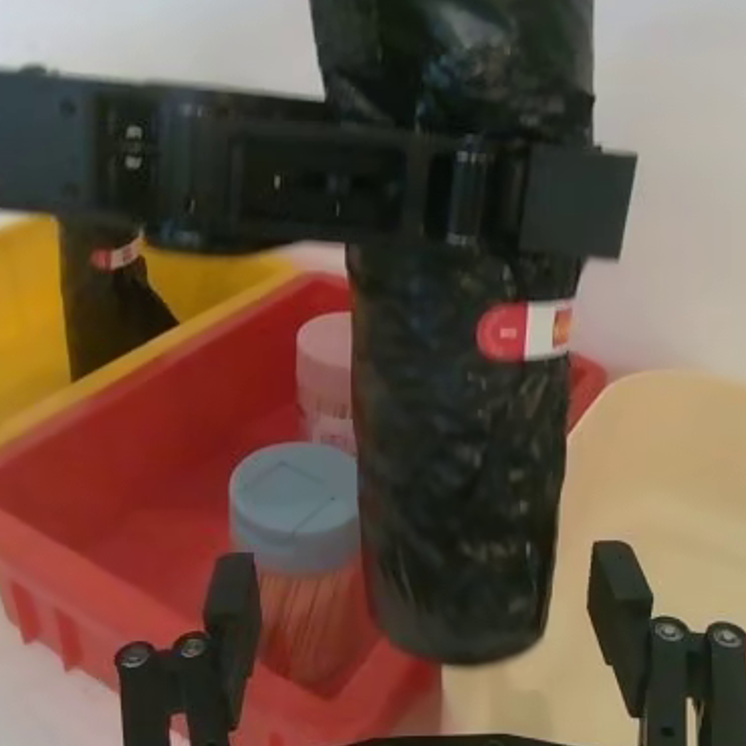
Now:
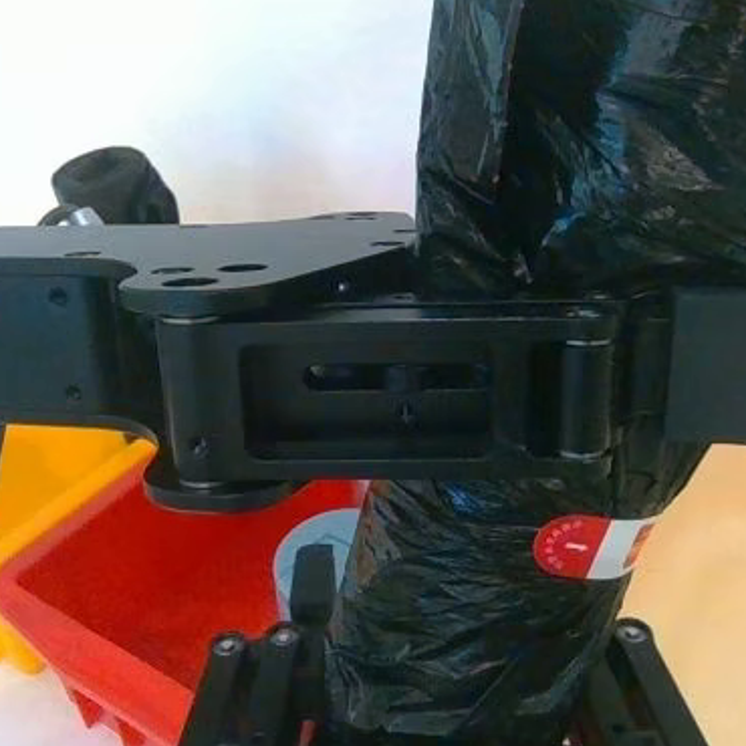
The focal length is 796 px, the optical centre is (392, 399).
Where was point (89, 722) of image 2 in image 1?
[27, 640]
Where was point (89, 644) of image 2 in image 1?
[44, 549]
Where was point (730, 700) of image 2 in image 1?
hidden
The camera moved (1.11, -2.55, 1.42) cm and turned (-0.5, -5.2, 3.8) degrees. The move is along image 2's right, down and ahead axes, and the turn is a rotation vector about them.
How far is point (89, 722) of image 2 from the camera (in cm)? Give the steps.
Same point in image 1: (27, 640)
Lens distortion: small
Corrected for the turn = (27, 640) rotated by (0.5, 5.2, -3.8) degrees = (128, 645)
Shift in y = 645 - 722 = -77 px
Pixels from centre = 645 - 399 = 246 px
Depth = (focal length * move down - pixels from centre * move ahead) / shift = (796 * (-2.55) - 246 * 1.42) / (-77) = (-2029.8 - 349.32) / (-77) = -2379.12 / (-77) = 30.9 cm
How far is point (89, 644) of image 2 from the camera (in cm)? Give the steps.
Same point in image 1: (44, 549)
Lens distortion: small
Corrected for the turn = (44, 549) rotated by (0.5, 5.2, -3.8) degrees = (137, 556)
Shift in y = 556 - 644 = -88 px
Pixels from centre = 556 - 399 = 157 px
Depth = (focal length * move down - pixels from centre * move ahead) / shift = (796 * (-2.55) - 157 * 1.42) / (-88) = (-2029.8 - 222.94) / (-88) = -2252.74 / (-88) = 25.6 cm
